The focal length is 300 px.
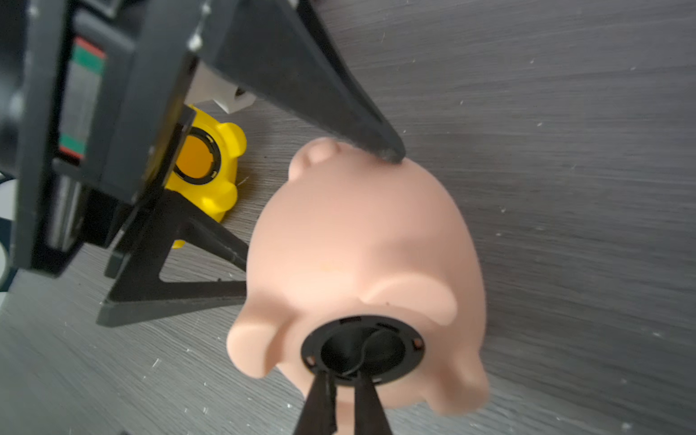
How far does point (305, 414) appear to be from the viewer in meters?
0.076

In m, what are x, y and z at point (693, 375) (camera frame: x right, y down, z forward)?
(0.149, 0.063, 0.127)

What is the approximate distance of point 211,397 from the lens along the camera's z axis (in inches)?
9.75

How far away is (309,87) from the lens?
74 millimetres

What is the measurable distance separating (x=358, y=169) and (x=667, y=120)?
178 millimetres

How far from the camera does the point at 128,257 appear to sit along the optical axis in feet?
0.436

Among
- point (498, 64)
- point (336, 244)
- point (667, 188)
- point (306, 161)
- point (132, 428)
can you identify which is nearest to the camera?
point (336, 244)

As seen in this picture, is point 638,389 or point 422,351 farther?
point 638,389

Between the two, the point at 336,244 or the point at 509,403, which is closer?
the point at 336,244

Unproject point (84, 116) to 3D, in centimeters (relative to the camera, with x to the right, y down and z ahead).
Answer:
(-5.8, -2.1, 6.7)

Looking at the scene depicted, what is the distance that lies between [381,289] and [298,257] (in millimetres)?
30

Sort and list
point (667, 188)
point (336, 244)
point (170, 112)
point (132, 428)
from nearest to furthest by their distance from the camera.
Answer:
point (170, 112) → point (336, 244) → point (667, 188) → point (132, 428)

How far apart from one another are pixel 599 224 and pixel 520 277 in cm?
4.8

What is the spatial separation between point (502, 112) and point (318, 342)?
0.609 ft

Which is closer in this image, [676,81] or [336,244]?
[336,244]

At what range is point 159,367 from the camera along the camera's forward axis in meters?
0.286

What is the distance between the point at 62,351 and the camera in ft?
1.216

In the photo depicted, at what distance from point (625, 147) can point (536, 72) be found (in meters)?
0.071

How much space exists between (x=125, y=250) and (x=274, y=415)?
5.91 inches

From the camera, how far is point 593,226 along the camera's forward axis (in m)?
0.159

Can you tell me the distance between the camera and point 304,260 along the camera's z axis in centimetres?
9.7

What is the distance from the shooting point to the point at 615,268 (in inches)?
5.90

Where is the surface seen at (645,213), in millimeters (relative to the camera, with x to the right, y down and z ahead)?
(152, -2, 151)
